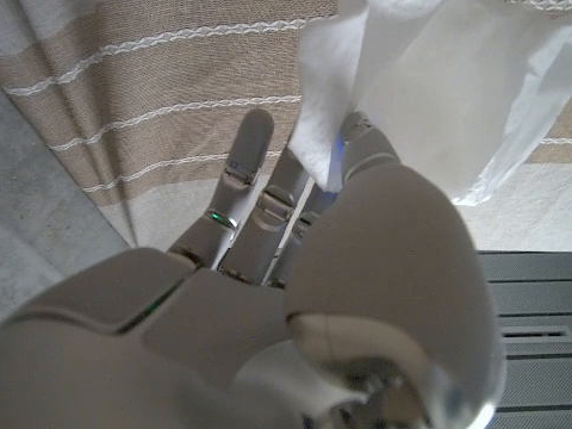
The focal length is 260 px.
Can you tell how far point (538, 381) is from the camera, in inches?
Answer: About 43.3 inches
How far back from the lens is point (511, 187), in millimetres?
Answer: About 582 millimetres
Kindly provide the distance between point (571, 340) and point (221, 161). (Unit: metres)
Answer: About 1.825 metres
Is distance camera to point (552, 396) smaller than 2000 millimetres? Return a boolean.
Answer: True
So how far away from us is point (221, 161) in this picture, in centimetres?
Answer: About 62.0 centimetres
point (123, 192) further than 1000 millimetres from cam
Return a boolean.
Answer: False
